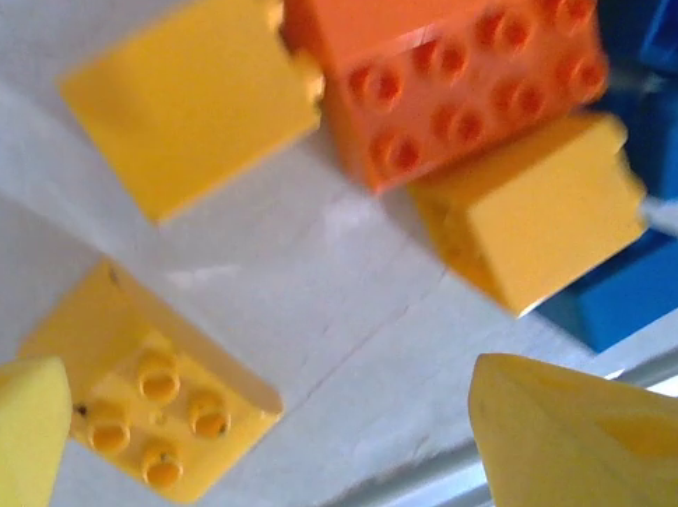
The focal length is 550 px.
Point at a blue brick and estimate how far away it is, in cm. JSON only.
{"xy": [643, 282], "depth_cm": 13.1}
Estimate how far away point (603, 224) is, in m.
0.12
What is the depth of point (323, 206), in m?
0.14
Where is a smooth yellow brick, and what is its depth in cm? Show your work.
Position in the image: (203, 94)
Edge pixels: (103, 155), (282, 46)
Apparent size = sqrt((282 - 103)^2 + (155 - 46)^2) = 210 px
True size: about 3.8 cm
Distance = focal length * true size / apparent size = 550 * 3.8 / 210 = 10.0 cm
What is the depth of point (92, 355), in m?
0.12
